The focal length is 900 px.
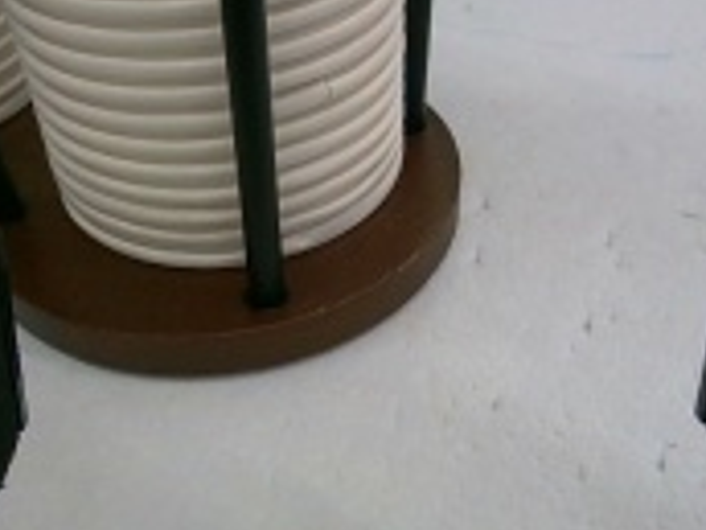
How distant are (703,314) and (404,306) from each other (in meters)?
0.058

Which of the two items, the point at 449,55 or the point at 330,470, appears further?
the point at 449,55

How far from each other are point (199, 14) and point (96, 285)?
5.8cm

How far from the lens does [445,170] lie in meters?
0.198

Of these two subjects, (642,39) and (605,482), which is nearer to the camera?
(605,482)

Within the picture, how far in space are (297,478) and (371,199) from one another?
0.204ft

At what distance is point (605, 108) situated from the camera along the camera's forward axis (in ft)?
0.775

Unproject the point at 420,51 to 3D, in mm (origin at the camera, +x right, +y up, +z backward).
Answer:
(14, 45, -194)

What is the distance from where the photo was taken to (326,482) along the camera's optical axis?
0.146 m

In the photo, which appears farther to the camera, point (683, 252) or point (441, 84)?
point (441, 84)

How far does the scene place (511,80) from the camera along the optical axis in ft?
0.815

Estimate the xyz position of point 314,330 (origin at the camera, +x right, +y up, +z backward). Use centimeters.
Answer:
(-0.7, -1.2, -16.6)

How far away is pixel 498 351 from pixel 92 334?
0.076 m

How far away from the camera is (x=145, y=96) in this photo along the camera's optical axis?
0.489 feet

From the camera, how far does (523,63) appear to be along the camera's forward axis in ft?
0.836

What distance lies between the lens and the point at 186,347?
16.1 centimetres

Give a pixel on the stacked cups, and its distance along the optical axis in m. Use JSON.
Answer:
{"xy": [190, 39], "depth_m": 0.142}

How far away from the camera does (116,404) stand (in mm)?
160
